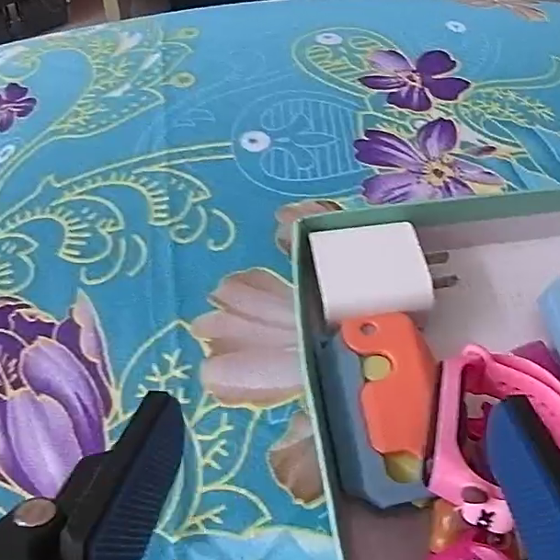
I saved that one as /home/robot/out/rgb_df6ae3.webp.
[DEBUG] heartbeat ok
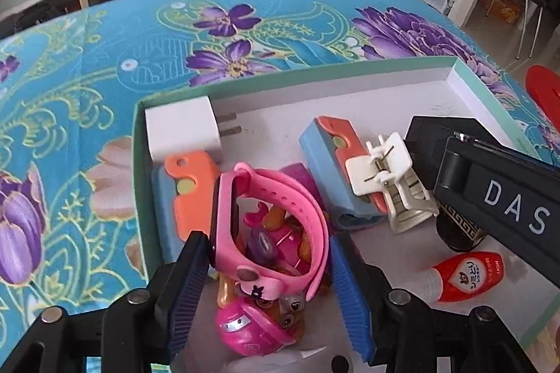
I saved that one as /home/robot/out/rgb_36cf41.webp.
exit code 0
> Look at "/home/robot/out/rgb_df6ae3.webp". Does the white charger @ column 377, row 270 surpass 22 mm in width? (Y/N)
Y.
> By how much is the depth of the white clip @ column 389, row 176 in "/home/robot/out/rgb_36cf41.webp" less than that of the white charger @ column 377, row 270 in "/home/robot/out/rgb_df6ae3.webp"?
67 mm.
